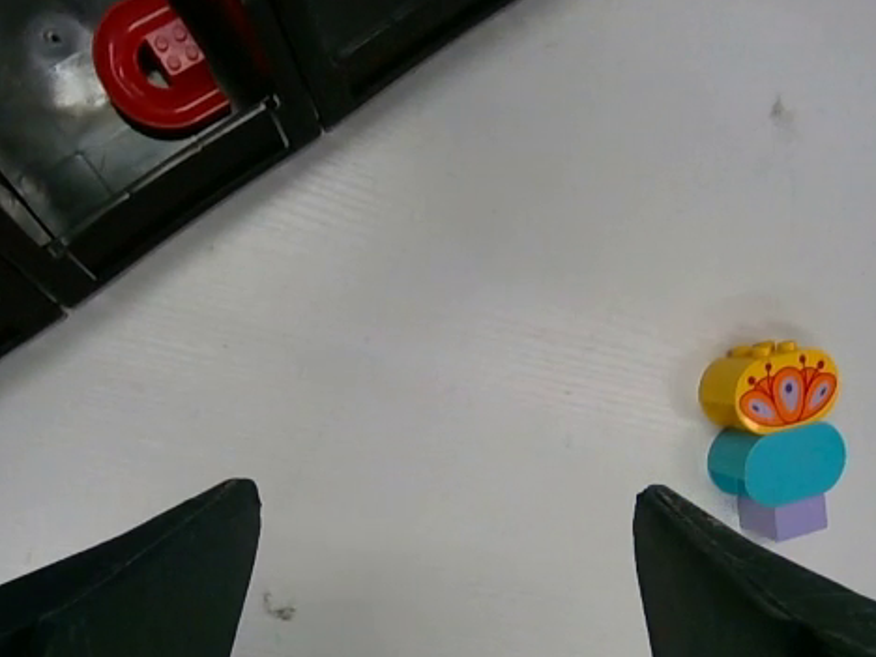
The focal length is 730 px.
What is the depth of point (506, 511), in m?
0.36
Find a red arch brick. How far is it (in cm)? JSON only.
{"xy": [158, 70], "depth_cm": 28.5}
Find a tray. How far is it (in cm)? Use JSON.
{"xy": [66, 197], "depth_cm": 28.9}
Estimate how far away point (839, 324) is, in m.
0.41
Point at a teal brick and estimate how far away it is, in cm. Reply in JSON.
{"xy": [777, 459], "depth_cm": 36.5}
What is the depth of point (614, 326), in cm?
36.6
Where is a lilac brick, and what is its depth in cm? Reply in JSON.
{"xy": [785, 515], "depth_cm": 37.1}
